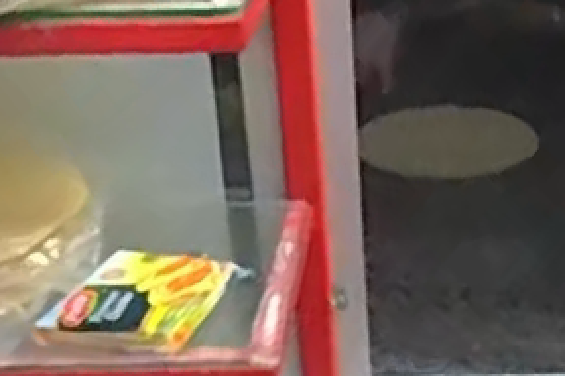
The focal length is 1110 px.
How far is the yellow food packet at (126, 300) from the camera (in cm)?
72.0
